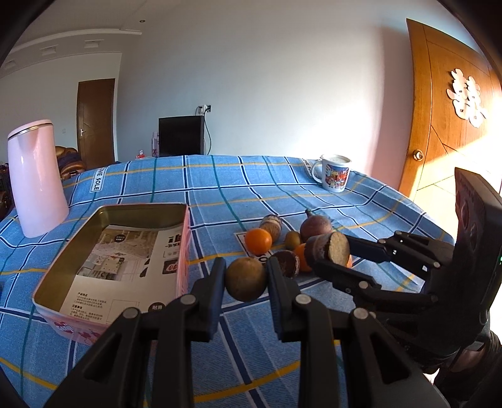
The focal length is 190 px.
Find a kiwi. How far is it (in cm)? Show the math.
Position in the image: (293, 240)
Edge pixels: (284, 246), (299, 233)
Span in pixels = sqrt((299 - 284)^2 + (246 - 233)^2) = 20 px
Real span ≈ 2.8 cm
Distance = focal length * real span / span in pixels = 190 * 2.8 / 20 = 26.6 cm
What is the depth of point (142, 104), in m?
2.333
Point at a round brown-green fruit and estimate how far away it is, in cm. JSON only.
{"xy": [245, 279], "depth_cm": 10.3}
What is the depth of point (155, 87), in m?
2.025
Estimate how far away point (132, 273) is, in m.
0.192
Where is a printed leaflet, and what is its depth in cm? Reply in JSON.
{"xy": [132, 264], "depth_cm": 20.6}
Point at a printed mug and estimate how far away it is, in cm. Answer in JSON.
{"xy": [334, 173], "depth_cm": 49.8}
